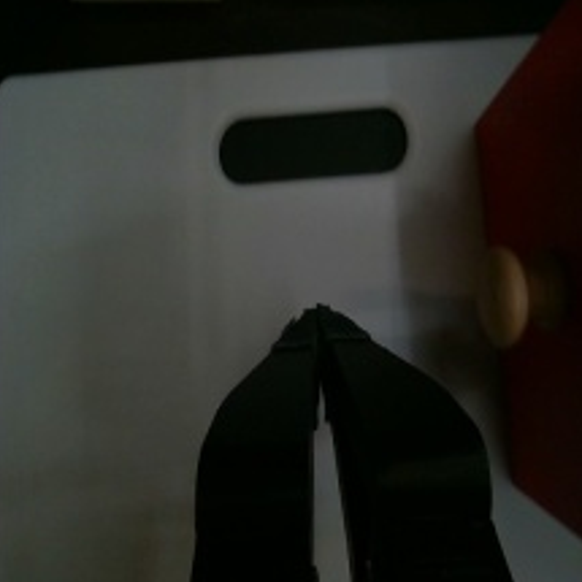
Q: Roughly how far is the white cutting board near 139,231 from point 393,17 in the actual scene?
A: about 15.7 cm
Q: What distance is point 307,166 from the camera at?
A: about 21.3 cm
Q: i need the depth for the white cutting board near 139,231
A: about 20.6 cm
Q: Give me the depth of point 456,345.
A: about 20.1 cm
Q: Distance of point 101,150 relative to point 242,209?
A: about 7.4 cm
